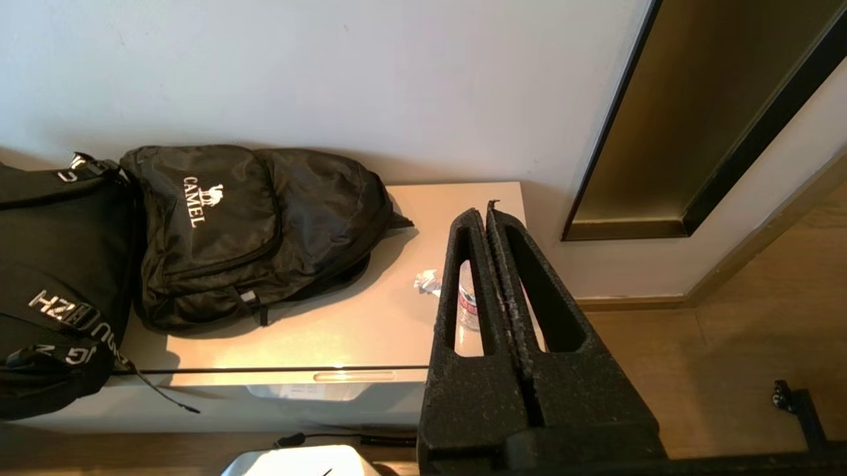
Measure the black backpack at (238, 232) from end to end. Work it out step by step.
Real span ≈ 39.1 cm
Edge pixels: (148, 240), (393, 219)
Span in the image = √((393 − 148)² + (240 − 219)²) = 246 px
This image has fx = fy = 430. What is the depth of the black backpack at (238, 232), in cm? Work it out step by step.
Depth = focal length × real span / span in the image = 430 × 39.1 / 246 = 68.3 cm
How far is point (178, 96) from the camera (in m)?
0.638
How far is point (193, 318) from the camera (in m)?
0.635
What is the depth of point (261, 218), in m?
0.658
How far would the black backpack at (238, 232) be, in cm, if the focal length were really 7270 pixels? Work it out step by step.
Depth = focal length × real span / span in the image = 7270 × 39.1 / 246 = 1155.5 cm
